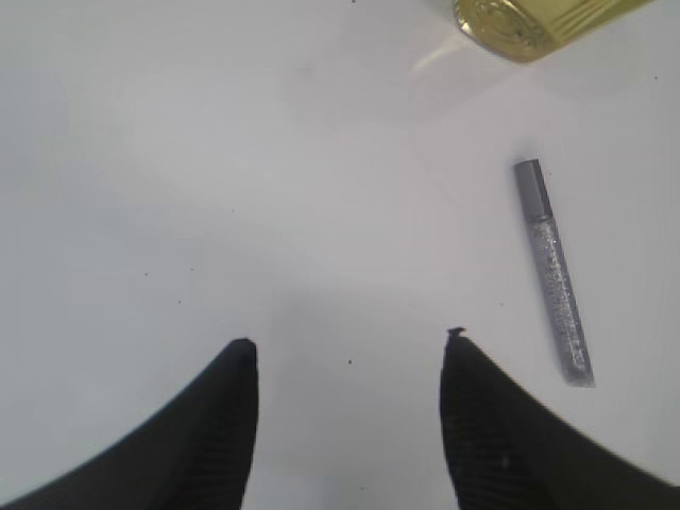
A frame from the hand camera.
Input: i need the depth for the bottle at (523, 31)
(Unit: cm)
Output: 25.7 cm
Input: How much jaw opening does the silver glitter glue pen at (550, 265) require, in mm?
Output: 14 mm
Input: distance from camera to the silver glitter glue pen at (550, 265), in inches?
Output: 11.0 in
